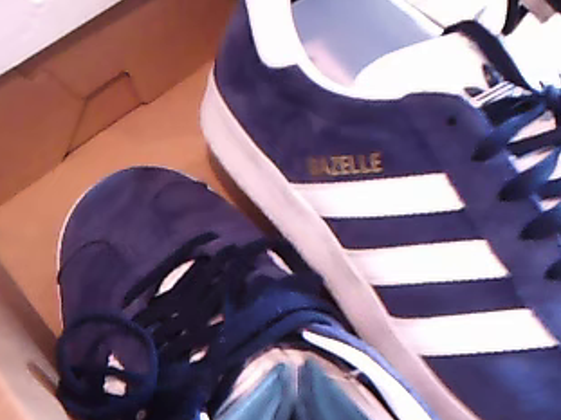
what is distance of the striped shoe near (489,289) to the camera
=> It's 26.6 cm away.
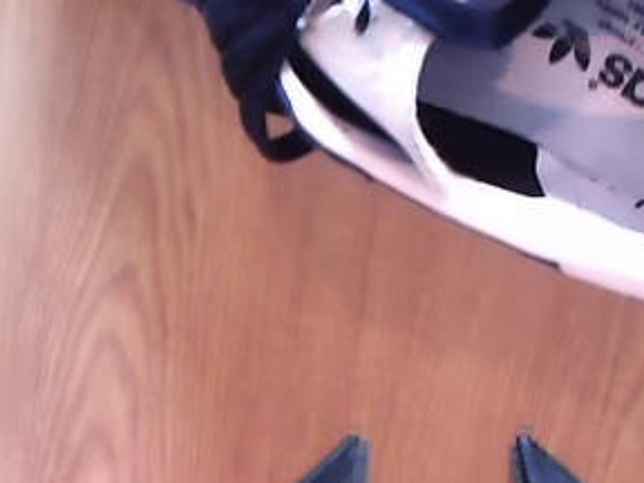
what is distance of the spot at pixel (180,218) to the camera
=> It's 35.2 cm away.
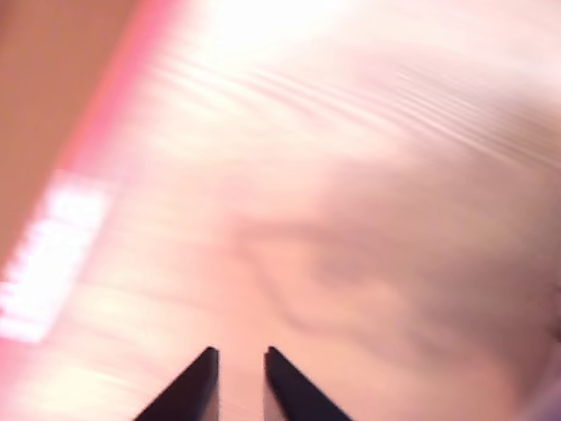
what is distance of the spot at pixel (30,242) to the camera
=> It's 32.2 cm away.
